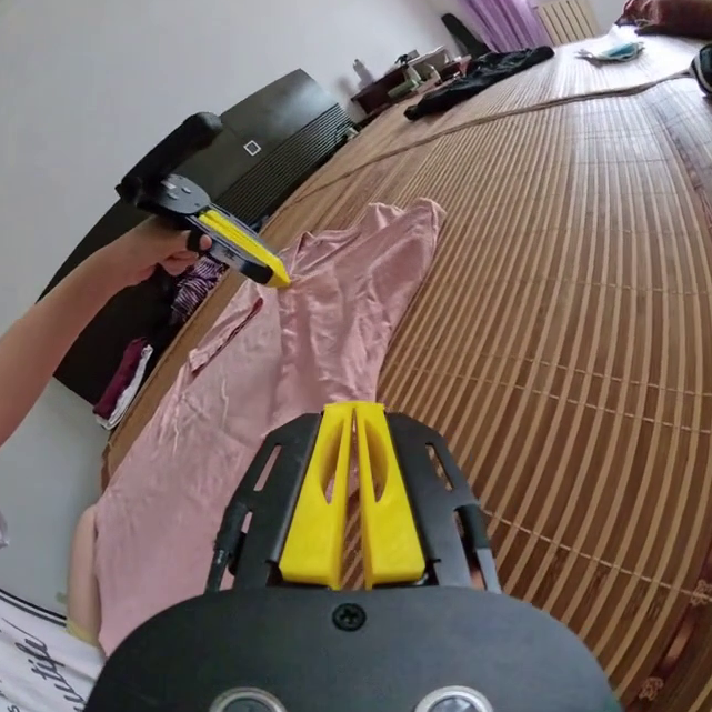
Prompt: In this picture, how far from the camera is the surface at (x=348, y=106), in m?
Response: 1.952 m.

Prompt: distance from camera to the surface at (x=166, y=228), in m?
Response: 0.275 m.

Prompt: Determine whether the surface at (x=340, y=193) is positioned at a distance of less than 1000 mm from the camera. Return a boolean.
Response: True

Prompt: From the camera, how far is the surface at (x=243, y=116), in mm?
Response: 1543 mm.

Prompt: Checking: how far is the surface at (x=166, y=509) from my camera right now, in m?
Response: 0.401 m.

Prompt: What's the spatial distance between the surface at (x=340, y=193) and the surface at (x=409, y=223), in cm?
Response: 48.3 cm.

